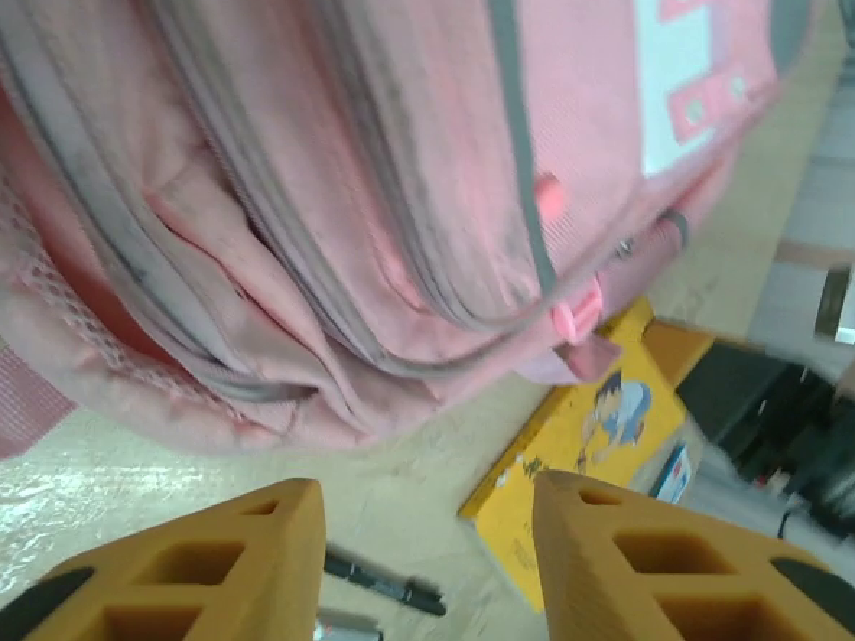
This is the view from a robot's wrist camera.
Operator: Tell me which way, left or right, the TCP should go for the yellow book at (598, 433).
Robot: Right!
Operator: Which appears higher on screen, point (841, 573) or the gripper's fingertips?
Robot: The gripper's fingertips are higher in the photo.
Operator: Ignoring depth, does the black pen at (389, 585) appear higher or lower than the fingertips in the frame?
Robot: The black pen at (389, 585) is lower in the frame.
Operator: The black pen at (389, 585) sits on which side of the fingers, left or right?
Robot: Going by the photo, left.
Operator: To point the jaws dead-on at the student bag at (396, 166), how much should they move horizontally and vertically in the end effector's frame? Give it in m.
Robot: To line the gripper up with the student bag at (396, 166) in its own frame, it should move 0.007 m to the left and 0.036 m up.
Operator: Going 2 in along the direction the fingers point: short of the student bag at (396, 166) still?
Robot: Yes
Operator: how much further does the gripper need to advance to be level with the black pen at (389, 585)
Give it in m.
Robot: 0.137 m ahead.
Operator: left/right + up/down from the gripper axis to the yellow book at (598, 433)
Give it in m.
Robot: Move 0.130 m to the right and 0.205 m down.
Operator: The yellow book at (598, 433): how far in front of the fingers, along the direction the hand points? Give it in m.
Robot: It's 0.260 m.
